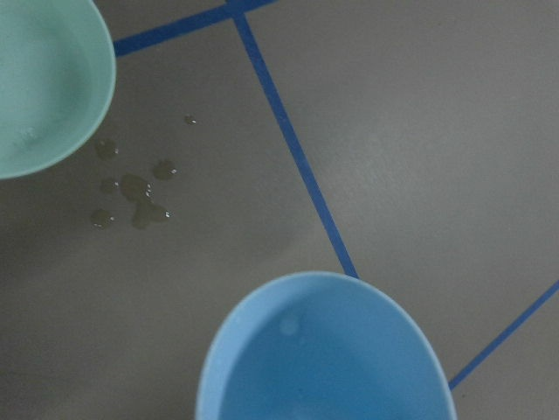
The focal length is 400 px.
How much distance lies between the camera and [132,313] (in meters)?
0.267

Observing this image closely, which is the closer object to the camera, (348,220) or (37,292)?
(37,292)

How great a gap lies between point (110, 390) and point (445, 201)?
0.315 m

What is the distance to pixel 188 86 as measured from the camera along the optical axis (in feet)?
0.907

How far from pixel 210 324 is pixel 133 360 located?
55 mm

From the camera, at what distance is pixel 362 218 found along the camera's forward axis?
0.340m

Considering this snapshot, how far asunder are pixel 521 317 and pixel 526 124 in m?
0.203

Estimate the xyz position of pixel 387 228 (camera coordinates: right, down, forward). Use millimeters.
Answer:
(94, 18, 351)

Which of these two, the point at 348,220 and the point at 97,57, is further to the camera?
the point at 348,220

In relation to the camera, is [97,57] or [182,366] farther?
[182,366]

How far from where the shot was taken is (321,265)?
1.068ft

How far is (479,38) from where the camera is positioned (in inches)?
15.19

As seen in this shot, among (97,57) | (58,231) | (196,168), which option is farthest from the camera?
(196,168)

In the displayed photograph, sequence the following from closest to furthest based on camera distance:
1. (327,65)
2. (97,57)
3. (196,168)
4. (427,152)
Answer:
1. (97,57)
2. (196,168)
3. (327,65)
4. (427,152)

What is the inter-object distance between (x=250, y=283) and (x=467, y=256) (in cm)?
22.4

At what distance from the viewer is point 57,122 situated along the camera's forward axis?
23.7cm

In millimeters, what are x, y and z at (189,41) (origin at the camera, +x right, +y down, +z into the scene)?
(-62, -114, 276)

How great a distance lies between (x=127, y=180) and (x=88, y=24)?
0.305 feet

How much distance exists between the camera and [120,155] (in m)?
0.260

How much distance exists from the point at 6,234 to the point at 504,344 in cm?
45.3

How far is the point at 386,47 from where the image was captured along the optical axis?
13.48 inches

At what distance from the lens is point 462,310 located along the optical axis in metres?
0.391

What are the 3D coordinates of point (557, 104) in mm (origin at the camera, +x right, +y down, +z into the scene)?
(303, -113, 438)
